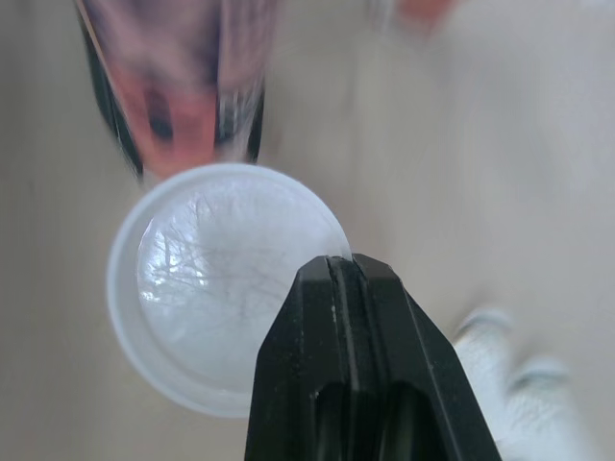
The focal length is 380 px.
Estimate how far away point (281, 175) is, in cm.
10.8
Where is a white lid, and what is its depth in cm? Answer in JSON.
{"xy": [208, 254], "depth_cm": 10.8}
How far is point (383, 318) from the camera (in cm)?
6.4
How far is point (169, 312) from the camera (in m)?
0.105
